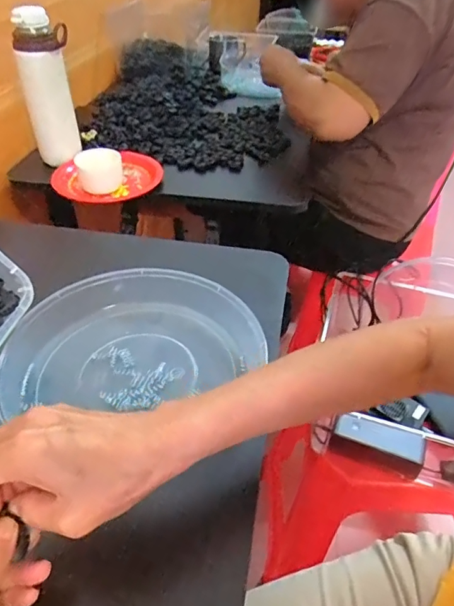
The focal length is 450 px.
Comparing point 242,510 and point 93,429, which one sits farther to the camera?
point 242,510

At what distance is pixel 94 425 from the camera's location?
0.263 m

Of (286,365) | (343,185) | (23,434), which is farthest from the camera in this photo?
(343,185)

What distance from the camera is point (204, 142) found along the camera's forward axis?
0.873m

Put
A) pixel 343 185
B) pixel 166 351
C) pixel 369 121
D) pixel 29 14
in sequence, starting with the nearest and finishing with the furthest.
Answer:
pixel 166 351 < pixel 29 14 < pixel 369 121 < pixel 343 185

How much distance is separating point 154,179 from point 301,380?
548 mm

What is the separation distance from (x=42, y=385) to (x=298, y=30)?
2.421m

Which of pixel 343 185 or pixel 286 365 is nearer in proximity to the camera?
pixel 286 365

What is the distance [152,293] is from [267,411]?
24.3cm

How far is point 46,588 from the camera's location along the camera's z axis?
0.301 m

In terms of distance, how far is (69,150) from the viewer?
0.763 m

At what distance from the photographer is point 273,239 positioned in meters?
0.952

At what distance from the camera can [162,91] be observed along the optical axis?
0.897 meters

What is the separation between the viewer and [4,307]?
393 millimetres

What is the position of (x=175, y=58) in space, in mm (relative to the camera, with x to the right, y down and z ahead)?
(-129, -617, 1129)

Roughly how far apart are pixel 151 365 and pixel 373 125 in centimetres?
63.2

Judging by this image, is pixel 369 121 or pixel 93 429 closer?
pixel 93 429

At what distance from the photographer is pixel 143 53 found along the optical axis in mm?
1122

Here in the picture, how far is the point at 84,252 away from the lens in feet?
2.084

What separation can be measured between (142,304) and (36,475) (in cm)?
26.4

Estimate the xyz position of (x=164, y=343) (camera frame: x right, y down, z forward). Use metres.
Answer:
(-0.064, 0.041, 0.461)

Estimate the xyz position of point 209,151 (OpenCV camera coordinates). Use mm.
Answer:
(-33, -282, 835)

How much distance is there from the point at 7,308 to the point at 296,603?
0.371m
